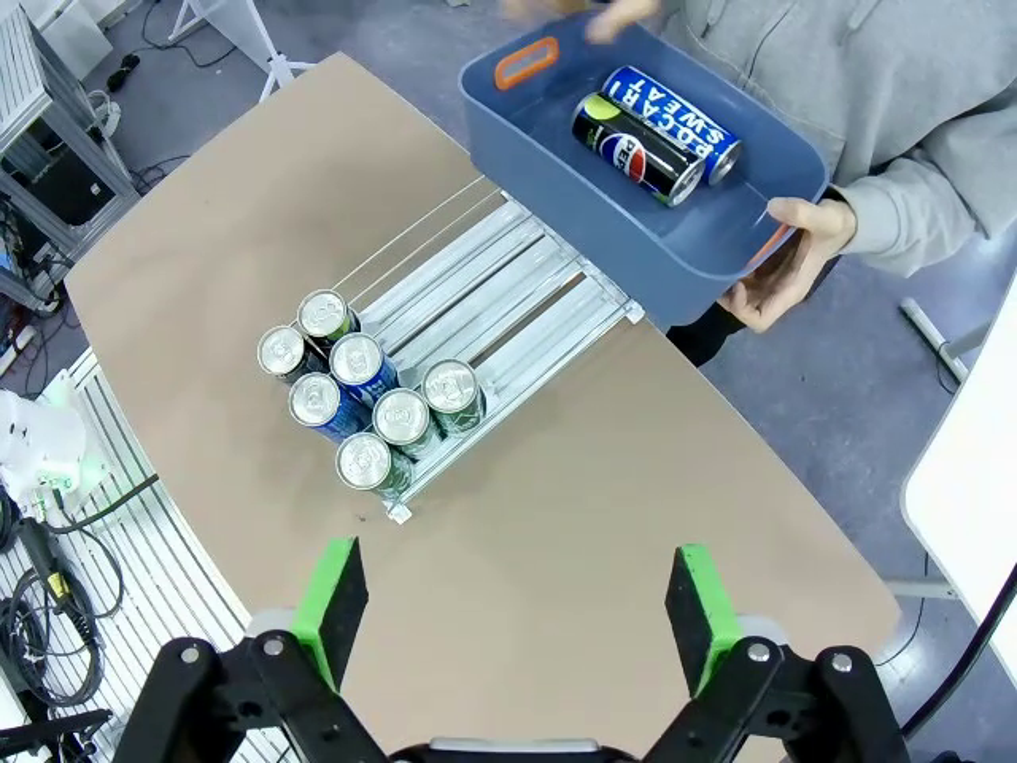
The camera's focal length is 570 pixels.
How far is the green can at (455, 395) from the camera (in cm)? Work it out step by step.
Physical size ~ 4.6 cm
Edges: (433, 407), (478, 385)
Apparent size = sqrt((478 - 433)**2 + (407 - 385)**2) = 50 px
Depth = focal length * physical size / apparent size = 570 * 4.6 / 50 = 52.4 cm
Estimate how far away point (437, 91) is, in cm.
178.2
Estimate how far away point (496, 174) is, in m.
0.479
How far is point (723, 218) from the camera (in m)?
0.455
